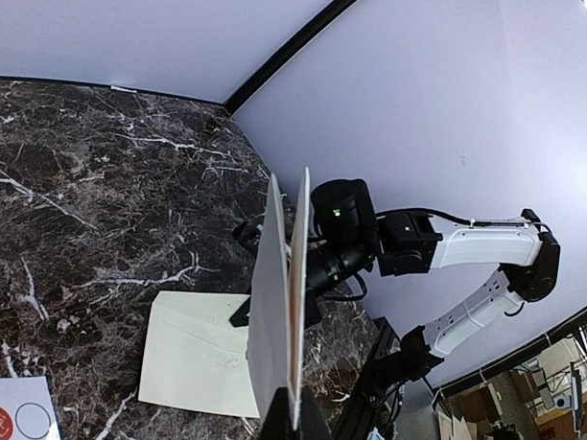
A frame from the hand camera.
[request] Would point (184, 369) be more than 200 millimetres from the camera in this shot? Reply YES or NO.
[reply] YES
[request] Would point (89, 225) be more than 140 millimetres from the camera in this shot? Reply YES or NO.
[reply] YES
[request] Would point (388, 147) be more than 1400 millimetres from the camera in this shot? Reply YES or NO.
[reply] NO
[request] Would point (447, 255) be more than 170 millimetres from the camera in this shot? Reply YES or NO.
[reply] YES
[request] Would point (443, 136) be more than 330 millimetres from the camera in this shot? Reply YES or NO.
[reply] YES
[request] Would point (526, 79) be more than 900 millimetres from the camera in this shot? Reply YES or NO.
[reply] NO
